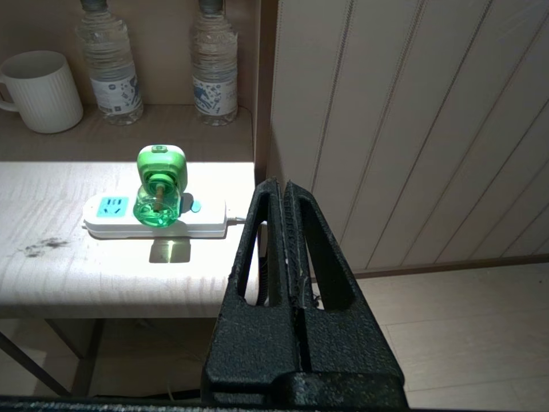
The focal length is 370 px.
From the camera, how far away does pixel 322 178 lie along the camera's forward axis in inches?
34.94

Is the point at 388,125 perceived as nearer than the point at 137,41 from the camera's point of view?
No

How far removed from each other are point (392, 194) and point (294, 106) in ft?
1.258

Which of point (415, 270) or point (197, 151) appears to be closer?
point (197, 151)

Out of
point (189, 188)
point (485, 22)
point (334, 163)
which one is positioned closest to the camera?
point (189, 188)

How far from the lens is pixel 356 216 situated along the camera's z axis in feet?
3.302

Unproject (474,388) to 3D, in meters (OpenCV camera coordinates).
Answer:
(0.565, 0.516, 1.078)

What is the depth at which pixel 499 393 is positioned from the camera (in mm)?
1078

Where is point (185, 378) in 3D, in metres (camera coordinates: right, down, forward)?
(-0.249, 0.477, 1.006)

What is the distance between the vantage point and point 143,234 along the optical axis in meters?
0.416

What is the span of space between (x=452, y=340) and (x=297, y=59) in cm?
95.7

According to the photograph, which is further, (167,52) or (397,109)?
(397,109)

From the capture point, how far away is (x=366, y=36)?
0.638 meters

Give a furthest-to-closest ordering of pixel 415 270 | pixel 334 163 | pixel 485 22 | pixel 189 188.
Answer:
pixel 415 270 > pixel 334 163 > pixel 485 22 > pixel 189 188

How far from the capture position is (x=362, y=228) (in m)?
1.048

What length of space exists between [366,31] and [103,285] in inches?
22.19

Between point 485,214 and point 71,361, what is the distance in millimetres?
1235

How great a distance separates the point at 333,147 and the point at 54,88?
1.781 feet

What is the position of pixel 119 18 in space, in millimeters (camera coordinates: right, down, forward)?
(-227, -274, 523)

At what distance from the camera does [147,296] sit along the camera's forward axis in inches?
15.06

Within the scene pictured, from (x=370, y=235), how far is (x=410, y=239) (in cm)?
12.9

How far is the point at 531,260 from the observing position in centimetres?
128.1

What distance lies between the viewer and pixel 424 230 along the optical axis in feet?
3.564
